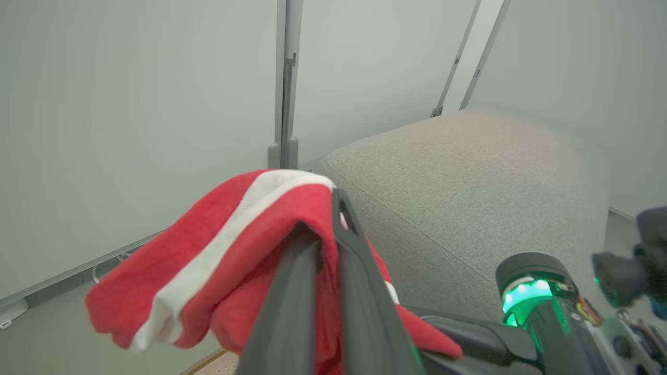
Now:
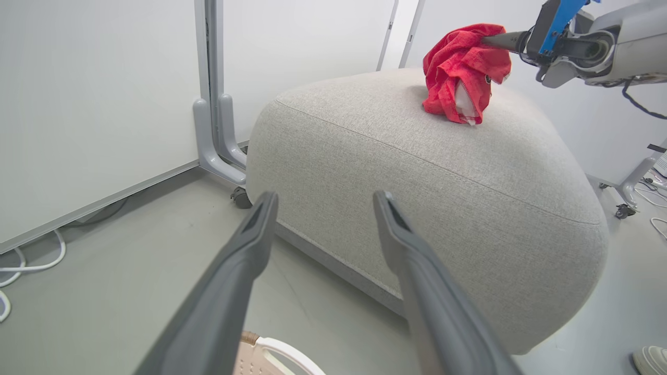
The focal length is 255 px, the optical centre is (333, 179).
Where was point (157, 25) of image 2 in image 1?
[249, 95]
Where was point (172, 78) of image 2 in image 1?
[255, 130]
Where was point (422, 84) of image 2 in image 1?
[457, 150]
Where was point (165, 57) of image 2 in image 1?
[253, 116]
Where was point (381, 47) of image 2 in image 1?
[445, 81]
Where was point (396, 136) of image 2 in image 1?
[409, 211]
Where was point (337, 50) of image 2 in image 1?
[397, 91]
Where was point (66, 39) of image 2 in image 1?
[191, 112]
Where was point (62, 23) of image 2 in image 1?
[189, 103]
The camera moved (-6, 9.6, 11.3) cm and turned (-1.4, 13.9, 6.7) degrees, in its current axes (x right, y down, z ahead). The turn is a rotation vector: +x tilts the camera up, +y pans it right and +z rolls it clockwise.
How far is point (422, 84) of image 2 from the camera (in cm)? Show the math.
Same point in image 1: (457, 150)
Lens distortion: small
Without the rotation = (457, 150) rotated by (1.4, -13.9, -6.7) degrees = (384, 136)
Disparity in y = 136 − 84 = 52 px
Pixels from centre = 136 − 179 = -43 px
Depth = (focal length × move down − pixels from centre × move ahead) / disparity = (255 × 9.6 − (-43) × 11.3) / 52 = (2448 − (-485.9)) / 52 = 2933.9 / 52 = 56.4 cm
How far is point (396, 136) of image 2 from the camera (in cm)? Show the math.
Same point in image 1: (409, 211)
Lens distortion: small
Without the rotation = (409, 211) rotated by (1.4, -13.9, -6.7) degrees = (348, 198)
Disparity in y = 198 − 136 = 62 px
Pixels from centre = 198 − 179 = 19 px
Depth = (focal length × move down − pixels from centre × move ahead) / disparity = (255 × 9.6 − 19 × 11.3) / 62 = (2448 − 214.7) / 62 = 2233.3 / 62 = 36.0 cm
